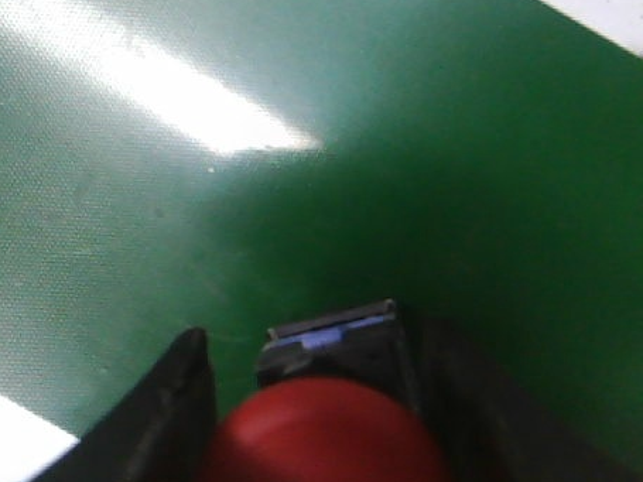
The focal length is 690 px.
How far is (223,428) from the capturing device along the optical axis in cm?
9.8

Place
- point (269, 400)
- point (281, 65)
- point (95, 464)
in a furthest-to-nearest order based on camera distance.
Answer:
point (281, 65)
point (269, 400)
point (95, 464)

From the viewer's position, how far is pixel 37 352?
0.562 ft

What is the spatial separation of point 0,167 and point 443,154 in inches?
4.21

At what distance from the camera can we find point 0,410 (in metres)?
0.246

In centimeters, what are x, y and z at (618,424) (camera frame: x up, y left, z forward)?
(-4.4, -7.2, 17.5)

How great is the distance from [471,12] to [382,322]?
0.290 ft

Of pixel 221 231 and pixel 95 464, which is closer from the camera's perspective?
pixel 95 464

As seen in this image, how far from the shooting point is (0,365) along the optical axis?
17.2cm

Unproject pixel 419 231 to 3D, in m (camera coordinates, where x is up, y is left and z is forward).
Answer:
(0.002, -0.024, 0.170)

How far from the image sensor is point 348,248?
17.0cm

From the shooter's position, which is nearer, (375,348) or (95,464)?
(95,464)

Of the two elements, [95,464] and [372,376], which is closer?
[95,464]

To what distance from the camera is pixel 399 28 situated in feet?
0.542

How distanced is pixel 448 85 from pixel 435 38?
0.012 m

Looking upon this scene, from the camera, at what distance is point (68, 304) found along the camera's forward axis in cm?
17.0

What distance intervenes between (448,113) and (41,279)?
0.107 meters

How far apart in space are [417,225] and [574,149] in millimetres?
42

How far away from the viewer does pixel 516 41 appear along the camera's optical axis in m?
0.166

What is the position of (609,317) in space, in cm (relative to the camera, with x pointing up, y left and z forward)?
(-1.8, -7.0, 17.3)

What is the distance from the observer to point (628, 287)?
0.172m

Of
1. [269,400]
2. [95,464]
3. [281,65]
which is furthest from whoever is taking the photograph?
[281,65]
